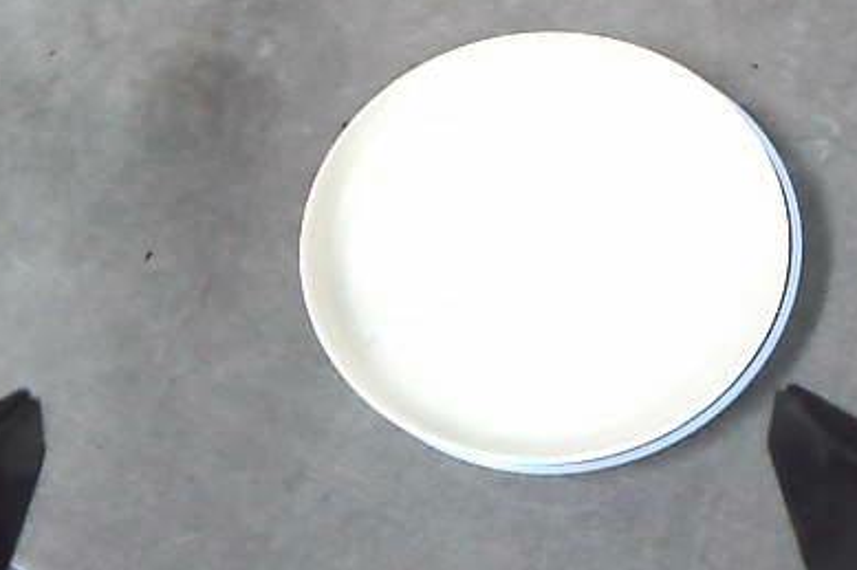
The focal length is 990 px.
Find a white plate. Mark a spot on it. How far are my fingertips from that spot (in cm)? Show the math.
Where the fingertips would meet: at (413, 419), depth ≈ 12.3 cm
White plate: at (540, 240), depth ≈ 44.4 cm
Forward = object depth - fingertip depth = 44.4 - 12.3 = 32.1 cm
Right of the fingertips ≈ 6.0 cm
Down from the fingertips ≈ -0.3 cm
Distance = √(forward² + right² + down²) = √(32.1² + 6.0² + (-0.3)²) = 32.7 cm
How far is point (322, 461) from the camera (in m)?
0.427
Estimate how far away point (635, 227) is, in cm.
43.5
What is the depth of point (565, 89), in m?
0.471
